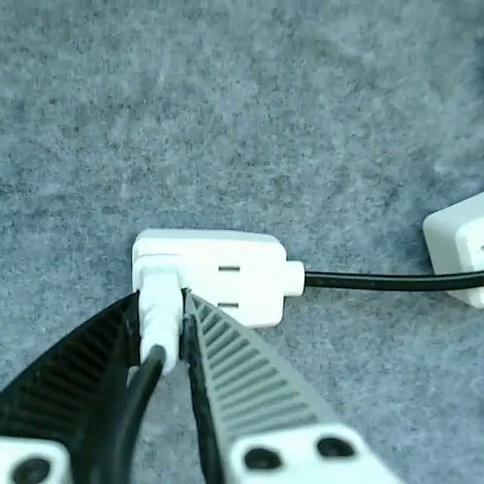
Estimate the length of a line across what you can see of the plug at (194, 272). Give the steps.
True span ≈ 5.6 cm
Edges: (132, 266), (303, 285)
Apparent span = √((303 - 132)² + (285 - 266)²) = 172 px
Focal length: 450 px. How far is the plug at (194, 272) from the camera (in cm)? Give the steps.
Depth = focal length · true span / apparent span = 450 · 5.6 / 172 = 14.7 cm
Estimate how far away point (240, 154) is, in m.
0.15
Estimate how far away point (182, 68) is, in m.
0.15
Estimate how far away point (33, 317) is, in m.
0.17
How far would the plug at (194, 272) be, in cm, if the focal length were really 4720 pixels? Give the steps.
Depth = focal length · true span / apparent span = 4720 · 5.6 / 172 = 153.7 cm
